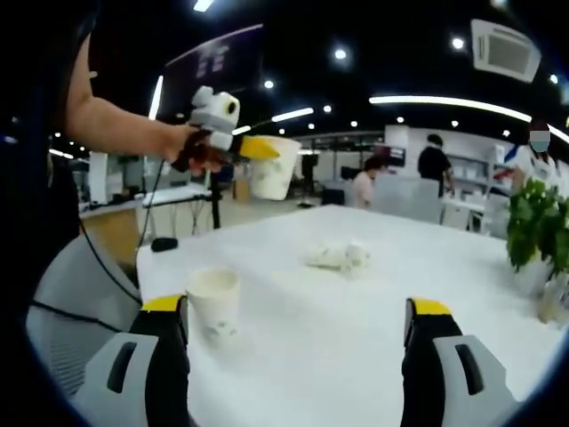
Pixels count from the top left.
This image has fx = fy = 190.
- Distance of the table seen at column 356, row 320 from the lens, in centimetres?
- about 26.5 centimetres
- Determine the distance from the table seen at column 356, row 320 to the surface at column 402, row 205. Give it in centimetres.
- about 98.6 centimetres
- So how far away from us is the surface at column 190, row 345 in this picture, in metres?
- about 0.191 metres
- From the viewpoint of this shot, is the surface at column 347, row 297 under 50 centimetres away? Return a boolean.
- true
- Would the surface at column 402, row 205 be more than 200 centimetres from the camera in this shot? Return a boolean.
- false
